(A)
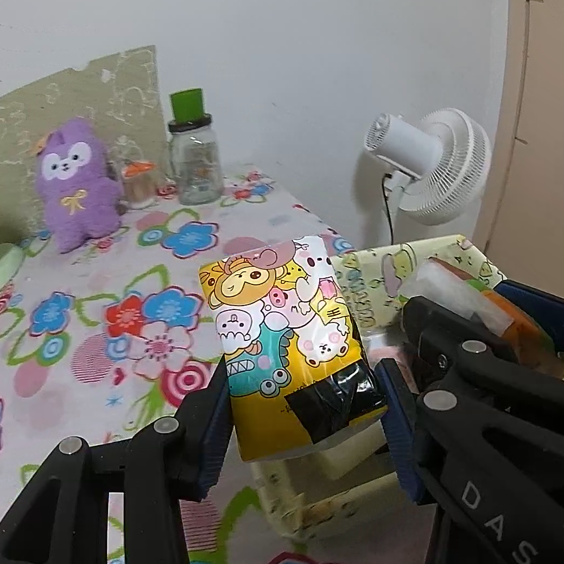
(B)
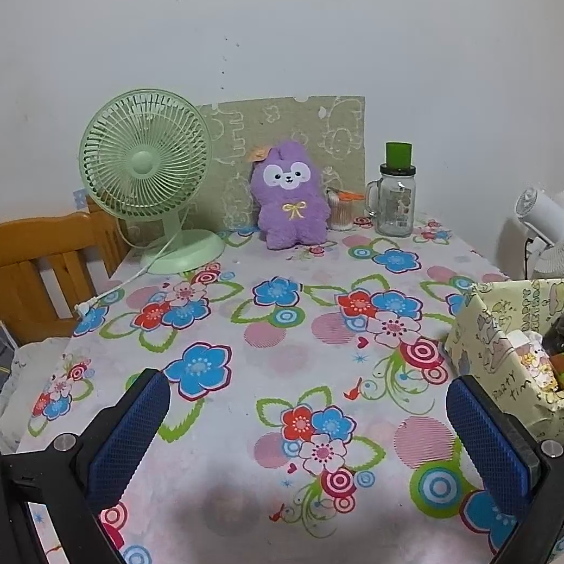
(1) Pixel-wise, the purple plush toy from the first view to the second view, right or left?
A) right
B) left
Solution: A
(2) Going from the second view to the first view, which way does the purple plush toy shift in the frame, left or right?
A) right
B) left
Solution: B
